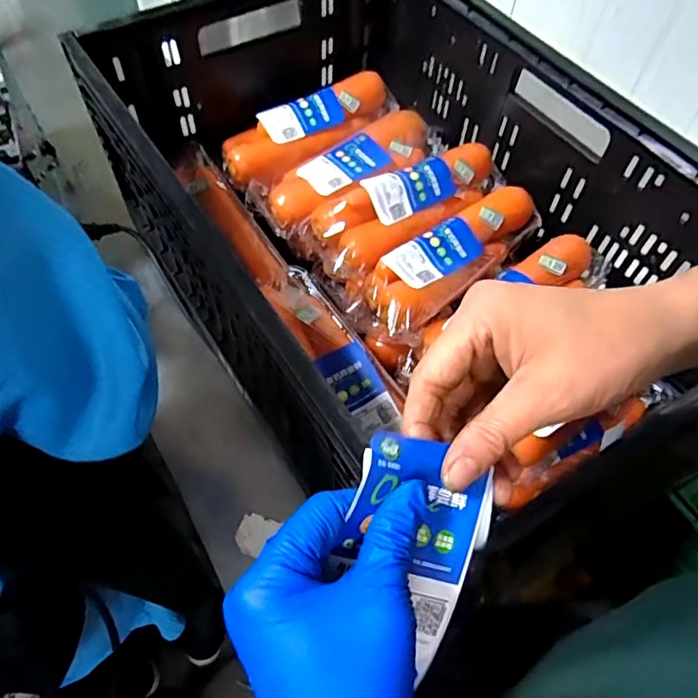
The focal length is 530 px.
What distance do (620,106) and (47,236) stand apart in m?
0.48

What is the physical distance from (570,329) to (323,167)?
18.59 inches

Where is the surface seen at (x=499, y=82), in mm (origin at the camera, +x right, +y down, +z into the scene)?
(159, -279, 602)

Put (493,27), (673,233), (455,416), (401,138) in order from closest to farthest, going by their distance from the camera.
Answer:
(455,416) < (673,233) < (493,27) < (401,138)

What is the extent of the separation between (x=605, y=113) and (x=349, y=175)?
0.845 feet

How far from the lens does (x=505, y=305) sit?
0.22 m

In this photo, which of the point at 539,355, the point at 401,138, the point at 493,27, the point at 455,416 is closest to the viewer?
the point at 539,355

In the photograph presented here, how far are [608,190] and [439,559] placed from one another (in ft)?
1.49

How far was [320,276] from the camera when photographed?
0.64 meters

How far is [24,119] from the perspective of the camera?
0.79m

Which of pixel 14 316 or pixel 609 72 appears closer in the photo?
pixel 14 316

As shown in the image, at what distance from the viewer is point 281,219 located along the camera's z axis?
609 millimetres

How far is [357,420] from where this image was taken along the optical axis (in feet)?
1.48

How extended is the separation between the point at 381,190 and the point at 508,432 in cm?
40.4

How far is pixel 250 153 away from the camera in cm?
63.8

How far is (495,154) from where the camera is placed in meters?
0.64

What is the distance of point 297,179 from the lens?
0.62 m

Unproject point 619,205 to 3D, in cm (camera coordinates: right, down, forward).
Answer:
(26.2, -13.5, 54.0)

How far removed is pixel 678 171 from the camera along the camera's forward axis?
0.48 m

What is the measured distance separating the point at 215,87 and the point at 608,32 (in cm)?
54.8

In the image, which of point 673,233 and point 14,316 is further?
point 673,233

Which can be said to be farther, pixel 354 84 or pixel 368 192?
pixel 354 84

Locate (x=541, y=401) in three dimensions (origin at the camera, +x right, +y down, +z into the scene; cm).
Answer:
(7.6, 2.2, 21.2)
